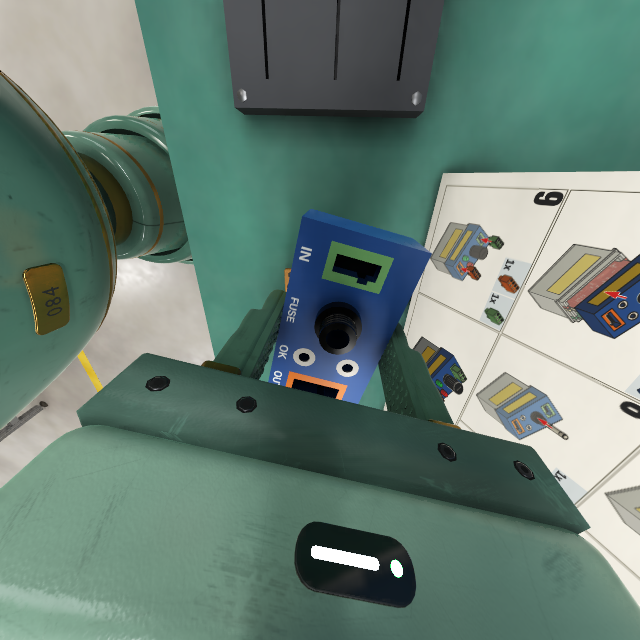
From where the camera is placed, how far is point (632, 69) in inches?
7.03

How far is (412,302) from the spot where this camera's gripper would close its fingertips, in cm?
15.3

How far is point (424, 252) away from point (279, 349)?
0.089 metres

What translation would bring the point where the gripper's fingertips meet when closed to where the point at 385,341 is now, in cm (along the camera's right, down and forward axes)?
(2.7, 1.2, -2.1)

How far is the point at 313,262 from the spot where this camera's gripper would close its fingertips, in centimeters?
4.8

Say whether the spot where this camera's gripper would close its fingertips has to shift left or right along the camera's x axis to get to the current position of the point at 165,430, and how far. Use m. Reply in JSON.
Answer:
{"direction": "left", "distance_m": 0.039}

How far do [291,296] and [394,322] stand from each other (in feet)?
0.178

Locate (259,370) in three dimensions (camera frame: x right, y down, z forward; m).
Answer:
(-0.024, 0.020, 0.097)

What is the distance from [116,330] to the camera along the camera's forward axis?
4.634 ft

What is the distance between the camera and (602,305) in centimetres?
14.1

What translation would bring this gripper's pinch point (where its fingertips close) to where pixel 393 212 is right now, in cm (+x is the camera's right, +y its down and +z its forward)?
(6.3, -10.3, 8.4)

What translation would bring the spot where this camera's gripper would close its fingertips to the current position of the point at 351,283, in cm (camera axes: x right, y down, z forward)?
(0.7, -1.7, -3.6)

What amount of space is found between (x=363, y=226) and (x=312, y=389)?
102 millimetres

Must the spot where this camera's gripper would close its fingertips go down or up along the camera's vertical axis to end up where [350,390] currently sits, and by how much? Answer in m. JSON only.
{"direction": "down", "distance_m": 0.044}

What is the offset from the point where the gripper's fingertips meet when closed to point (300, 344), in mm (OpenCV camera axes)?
(-19, 14, -16)

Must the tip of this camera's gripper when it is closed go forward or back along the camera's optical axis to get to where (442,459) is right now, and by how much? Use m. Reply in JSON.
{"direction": "back", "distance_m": 0.094}

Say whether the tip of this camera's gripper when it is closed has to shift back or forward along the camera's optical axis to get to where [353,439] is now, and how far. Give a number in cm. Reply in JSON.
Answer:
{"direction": "back", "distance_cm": 9.6}

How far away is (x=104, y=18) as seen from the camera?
79.3 centimetres

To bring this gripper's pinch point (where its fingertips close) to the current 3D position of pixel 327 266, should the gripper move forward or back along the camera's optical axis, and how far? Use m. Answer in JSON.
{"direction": "back", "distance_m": 0.039}

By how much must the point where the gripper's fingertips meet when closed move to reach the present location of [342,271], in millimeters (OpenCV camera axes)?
(2, -23, -34)
